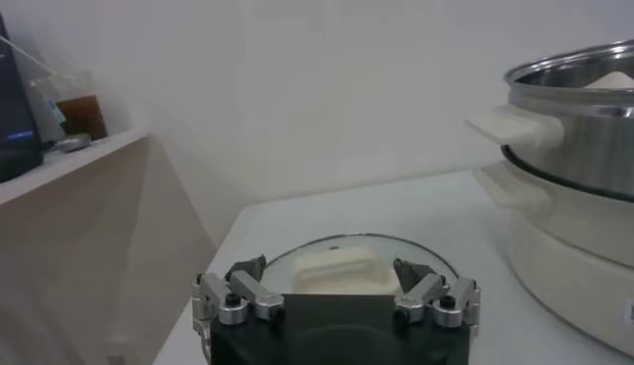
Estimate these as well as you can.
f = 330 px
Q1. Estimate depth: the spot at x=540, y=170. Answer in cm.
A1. 26.5

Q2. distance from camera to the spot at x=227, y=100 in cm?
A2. 63.5

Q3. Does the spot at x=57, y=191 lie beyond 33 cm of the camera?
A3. yes

